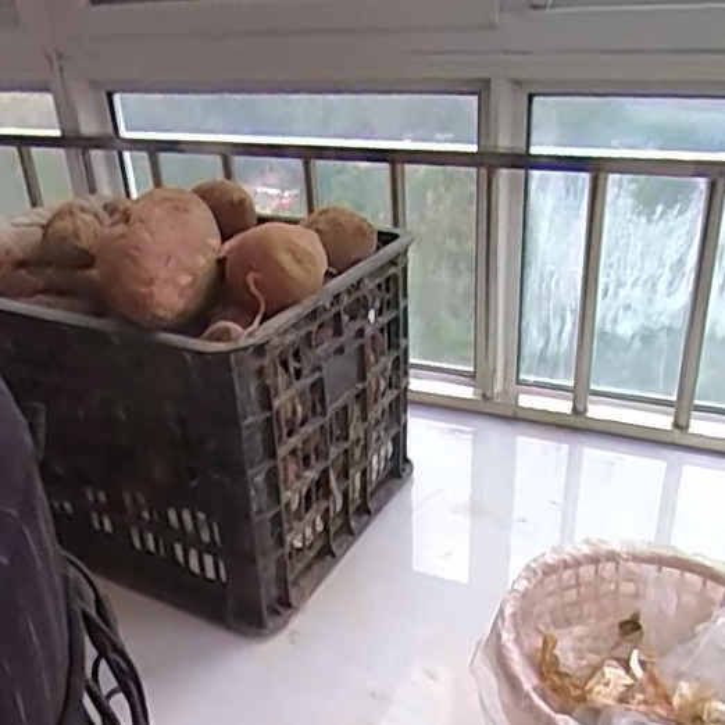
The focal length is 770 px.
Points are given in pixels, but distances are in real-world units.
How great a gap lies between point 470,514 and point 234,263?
0.415 metres

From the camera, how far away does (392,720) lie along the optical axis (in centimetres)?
64.0

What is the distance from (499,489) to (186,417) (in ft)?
1.434

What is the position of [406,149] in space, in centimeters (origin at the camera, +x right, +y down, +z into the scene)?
(5.1, -24.7, 89.7)

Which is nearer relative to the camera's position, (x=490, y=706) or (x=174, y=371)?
(x=490, y=706)

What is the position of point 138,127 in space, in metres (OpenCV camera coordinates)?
(-0.327, -0.343, 1.127)

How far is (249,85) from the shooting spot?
1.035 metres

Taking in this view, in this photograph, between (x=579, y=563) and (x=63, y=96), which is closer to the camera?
(x=579, y=563)

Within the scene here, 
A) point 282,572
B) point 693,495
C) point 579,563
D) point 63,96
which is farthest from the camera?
point 63,96

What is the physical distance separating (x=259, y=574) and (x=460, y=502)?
29.2 centimetres

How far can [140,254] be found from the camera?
0.613 meters

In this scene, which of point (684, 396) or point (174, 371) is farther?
point (684, 396)

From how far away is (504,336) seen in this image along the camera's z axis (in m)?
1.062

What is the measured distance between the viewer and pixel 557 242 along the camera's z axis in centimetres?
100.2

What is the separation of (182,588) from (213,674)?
91 millimetres

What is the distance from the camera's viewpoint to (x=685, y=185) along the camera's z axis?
866mm

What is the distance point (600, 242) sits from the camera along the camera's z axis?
929mm

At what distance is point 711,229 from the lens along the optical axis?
0.901 m

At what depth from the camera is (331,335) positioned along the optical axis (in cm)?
71.3

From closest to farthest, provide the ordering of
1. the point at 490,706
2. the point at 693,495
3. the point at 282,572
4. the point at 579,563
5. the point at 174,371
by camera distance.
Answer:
the point at 490,706 → the point at 579,563 → the point at 174,371 → the point at 282,572 → the point at 693,495

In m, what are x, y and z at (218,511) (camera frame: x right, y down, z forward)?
(-0.127, 0.132, 0.686)

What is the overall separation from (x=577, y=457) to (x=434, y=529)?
249 mm

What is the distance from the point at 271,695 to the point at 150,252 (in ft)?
1.291
